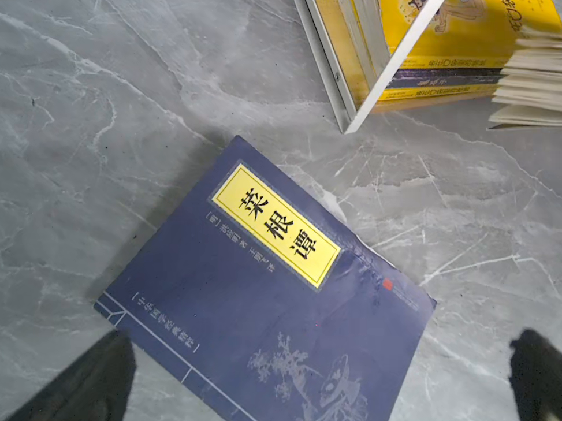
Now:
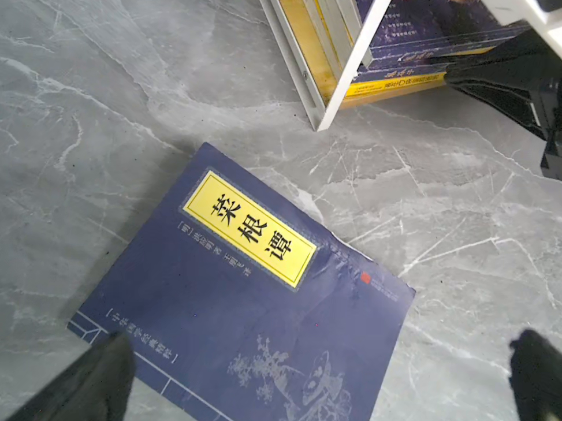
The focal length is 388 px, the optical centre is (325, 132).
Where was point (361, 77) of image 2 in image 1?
[395, 83]
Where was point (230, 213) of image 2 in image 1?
[257, 208]
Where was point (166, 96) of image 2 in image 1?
[199, 87]
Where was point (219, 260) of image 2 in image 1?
[245, 254]
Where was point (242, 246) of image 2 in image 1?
[268, 241]
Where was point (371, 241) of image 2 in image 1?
[393, 248]
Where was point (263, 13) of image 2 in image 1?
[296, 12]
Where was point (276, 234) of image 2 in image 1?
[302, 233]
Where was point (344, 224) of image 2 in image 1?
[367, 229]
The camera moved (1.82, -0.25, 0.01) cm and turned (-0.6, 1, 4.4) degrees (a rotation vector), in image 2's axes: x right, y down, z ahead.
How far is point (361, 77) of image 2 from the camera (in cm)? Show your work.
Same point in image 1: (395, 83)
Lens distortion: small
Corrected for the turn = (395, 83) rotated by (0.6, -1, -4.4) degrees = (384, 74)
Parallax in x = 384 - 361 = 23 px
Pixels from centre = 384 - 325 = 59 px
Depth = (focal length * move right - pixels from centre * move ahead) / parallax = (388 * 1.82 - 59 * 0.01) / 23 = (706.16 - 0.59) / 23 = 705.57 / 23 = 30.7 cm
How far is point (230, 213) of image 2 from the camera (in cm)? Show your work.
Same point in image 1: (257, 208)
Lens distortion: small
Corrected for the turn = (257, 208) rotated by (0.6, -1, -4.4) degrees = (256, 209)
Parallax in x = 256 - 230 = 26 px
Pixels from centre = 256 - 325 = -69 px
Depth = (focal length * move right - pixels from centre * move ahead) / parallax = (388 * 1.82 - (-69) * 0.01) / 26 = (706.16 - (-0.69)) / 26 = 706.85 / 26 = 27.2 cm
